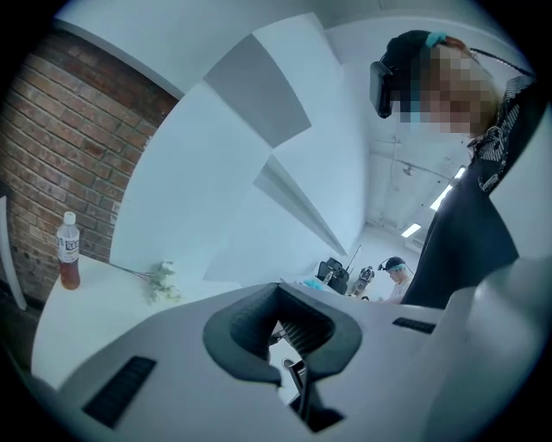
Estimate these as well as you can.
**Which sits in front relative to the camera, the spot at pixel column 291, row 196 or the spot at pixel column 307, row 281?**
spot at pixel column 291, row 196

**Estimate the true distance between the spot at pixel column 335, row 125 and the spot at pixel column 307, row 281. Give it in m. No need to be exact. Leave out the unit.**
1.40

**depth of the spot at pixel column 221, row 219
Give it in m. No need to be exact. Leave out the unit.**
0.50

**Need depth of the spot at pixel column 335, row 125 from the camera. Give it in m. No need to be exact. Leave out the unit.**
0.75

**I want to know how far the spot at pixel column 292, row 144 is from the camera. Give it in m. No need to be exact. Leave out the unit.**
0.59

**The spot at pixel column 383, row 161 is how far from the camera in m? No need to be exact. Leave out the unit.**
1.42

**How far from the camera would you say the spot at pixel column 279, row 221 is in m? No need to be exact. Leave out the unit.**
0.83

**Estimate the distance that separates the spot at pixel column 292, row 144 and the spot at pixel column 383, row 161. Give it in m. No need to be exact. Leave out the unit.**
1.71

